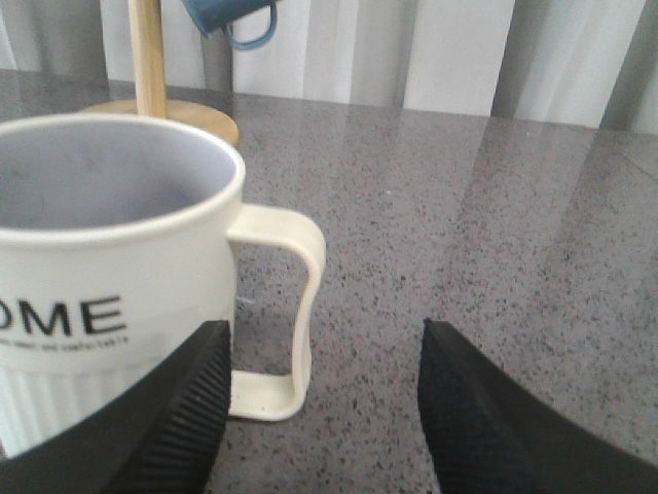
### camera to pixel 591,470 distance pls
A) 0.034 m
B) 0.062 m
B) 0.062 m

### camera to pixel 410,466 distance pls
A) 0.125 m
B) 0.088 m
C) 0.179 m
C) 0.179 m

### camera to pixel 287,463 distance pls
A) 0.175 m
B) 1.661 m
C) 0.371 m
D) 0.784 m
A) 0.175 m

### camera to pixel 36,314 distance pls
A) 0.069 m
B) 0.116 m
B) 0.116 m

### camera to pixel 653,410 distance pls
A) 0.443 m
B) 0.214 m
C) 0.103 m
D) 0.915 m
B) 0.214 m

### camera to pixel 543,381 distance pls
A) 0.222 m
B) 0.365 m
A) 0.222 m

